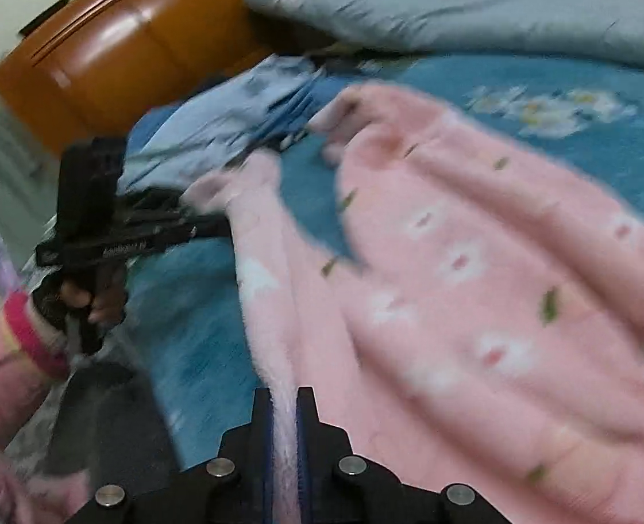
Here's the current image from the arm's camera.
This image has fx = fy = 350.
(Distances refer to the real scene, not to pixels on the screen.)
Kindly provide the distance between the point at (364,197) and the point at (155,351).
10.0 inches
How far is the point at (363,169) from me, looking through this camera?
12.8 inches
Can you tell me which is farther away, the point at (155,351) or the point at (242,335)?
The point at (155,351)
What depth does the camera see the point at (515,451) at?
4.3 inches
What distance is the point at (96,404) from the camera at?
11.7 inches
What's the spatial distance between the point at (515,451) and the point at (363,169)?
10.7 inches
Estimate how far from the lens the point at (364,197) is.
11.9 inches
